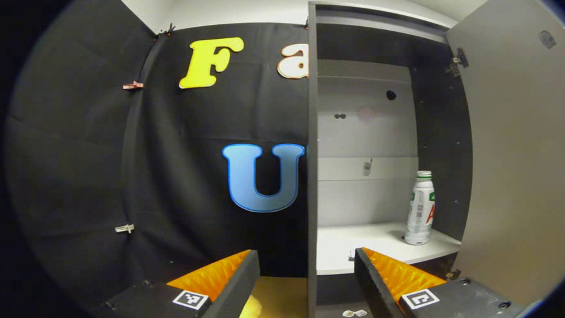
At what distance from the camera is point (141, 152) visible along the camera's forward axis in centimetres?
77.1

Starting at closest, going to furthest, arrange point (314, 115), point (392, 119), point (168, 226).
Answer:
point (314, 115)
point (392, 119)
point (168, 226)

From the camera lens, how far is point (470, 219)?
27.5cm

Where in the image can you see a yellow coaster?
(250, 310)

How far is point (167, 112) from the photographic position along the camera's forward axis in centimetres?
79.3

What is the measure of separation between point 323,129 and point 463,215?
1.624 feet

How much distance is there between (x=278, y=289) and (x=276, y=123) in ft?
2.526

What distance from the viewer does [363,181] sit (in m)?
0.595

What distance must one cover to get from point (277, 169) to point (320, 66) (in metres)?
0.458

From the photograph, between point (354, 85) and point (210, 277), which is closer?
point (210, 277)

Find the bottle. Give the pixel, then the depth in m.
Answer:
(420, 208), 0.379 m

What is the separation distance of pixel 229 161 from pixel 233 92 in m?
0.337

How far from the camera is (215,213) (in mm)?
771

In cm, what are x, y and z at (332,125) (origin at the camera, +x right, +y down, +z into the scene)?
(15.6, -11.8, 61.3)

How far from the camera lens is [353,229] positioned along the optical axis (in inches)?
21.80

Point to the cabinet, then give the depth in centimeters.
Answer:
[374, 178], 59.2 centimeters

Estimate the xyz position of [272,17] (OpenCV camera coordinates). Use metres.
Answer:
(-0.085, -0.910, 0.896)

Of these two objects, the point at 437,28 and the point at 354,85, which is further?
the point at 354,85

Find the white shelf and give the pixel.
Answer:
(371, 245)

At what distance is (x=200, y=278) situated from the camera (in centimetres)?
9.9

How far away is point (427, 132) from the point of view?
51.7cm
